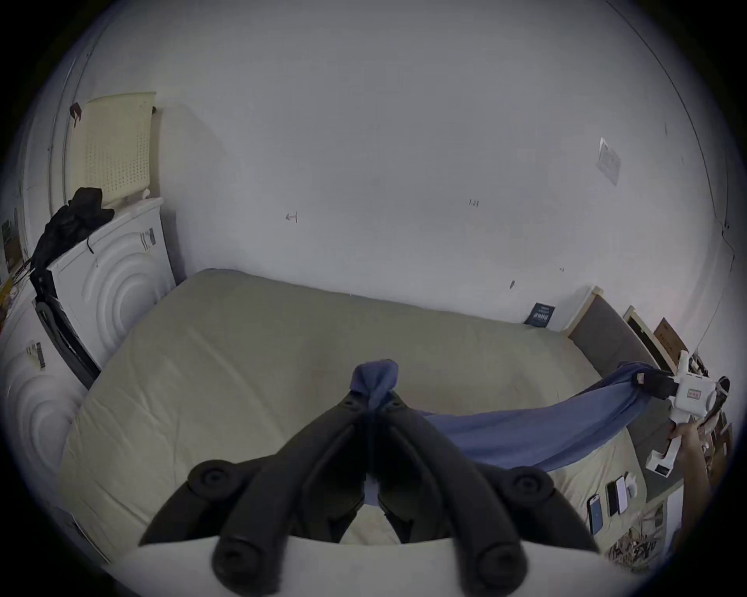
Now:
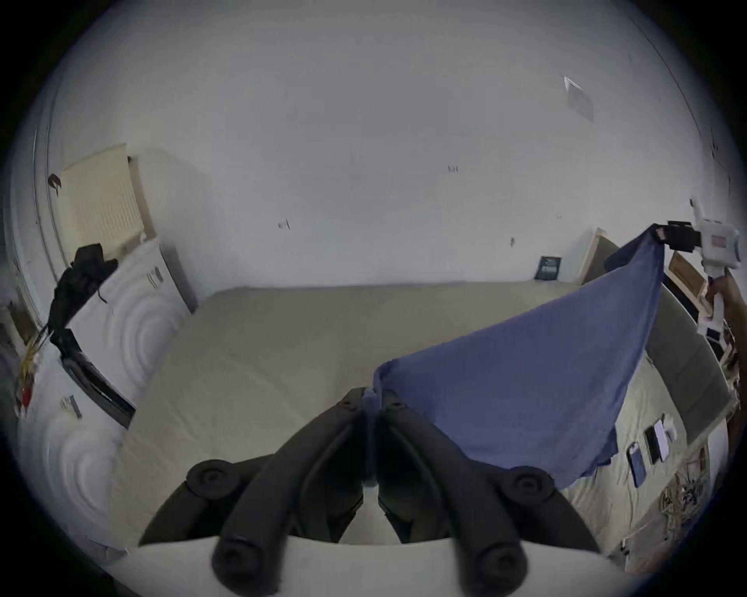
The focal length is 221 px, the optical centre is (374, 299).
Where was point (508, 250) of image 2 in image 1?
[506, 291]
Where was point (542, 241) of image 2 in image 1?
[540, 289]
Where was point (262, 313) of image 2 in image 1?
[248, 302]
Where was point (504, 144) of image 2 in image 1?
[527, 187]
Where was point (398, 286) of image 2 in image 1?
[391, 304]
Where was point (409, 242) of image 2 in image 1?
[412, 263]
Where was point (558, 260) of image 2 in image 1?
[551, 309]
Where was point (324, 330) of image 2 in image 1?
[309, 335]
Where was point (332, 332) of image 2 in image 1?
[317, 338]
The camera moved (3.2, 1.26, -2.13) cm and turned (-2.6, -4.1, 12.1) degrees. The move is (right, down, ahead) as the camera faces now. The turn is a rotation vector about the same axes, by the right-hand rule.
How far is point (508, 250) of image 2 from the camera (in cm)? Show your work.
Match in image 1: (506, 291)
Lens distortion: too large to triangulate
Estimated depth ≈ 88.2 cm
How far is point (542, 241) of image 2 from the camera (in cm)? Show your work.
Match in image 1: (540, 289)
Lens distortion: too large to triangulate
Estimated depth ≈ 85.4 cm
